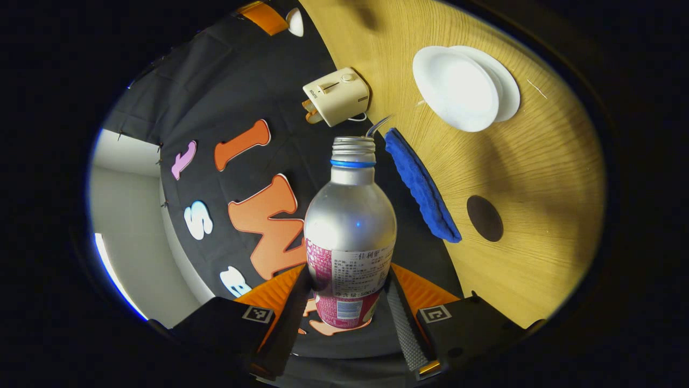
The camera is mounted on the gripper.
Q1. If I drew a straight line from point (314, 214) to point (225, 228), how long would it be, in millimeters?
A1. 708 millimeters

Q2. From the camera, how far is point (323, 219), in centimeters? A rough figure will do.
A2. 9 centimeters

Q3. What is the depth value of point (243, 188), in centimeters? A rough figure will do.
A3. 59 centimeters

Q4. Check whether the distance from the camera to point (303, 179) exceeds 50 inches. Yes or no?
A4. no

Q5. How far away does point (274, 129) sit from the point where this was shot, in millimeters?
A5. 575 millimeters

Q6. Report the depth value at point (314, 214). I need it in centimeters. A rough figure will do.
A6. 10 centimeters

